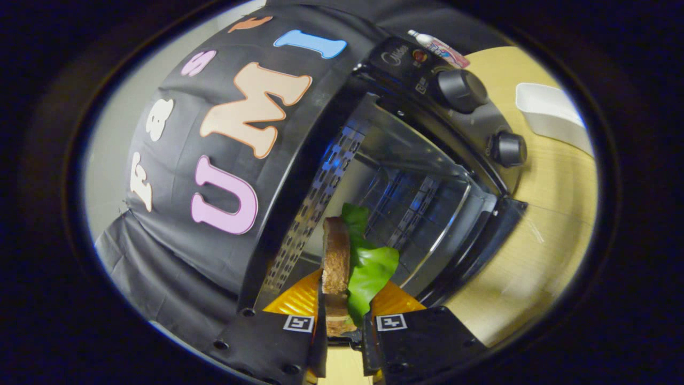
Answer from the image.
closest to lens, the spot at column 267, row 78 or the spot at column 364, row 259:
The spot at column 364, row 259.
range the spot at column 267, row 78 to the spot at column 387, row 295:
708 mm.
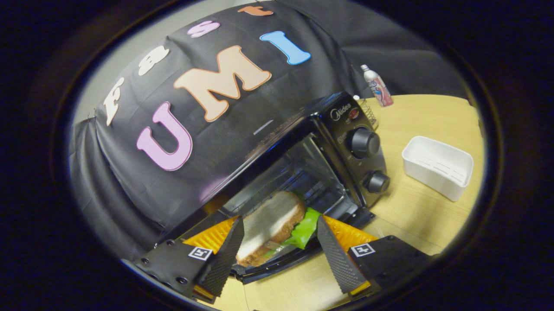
closest to lens, the spot at column 237, row 170 or the spot at column 271, row 98:
The spot at column 237, row 170.
range the spot at column 274, row 158 to the spot at column 375, row 81:
496 mm.
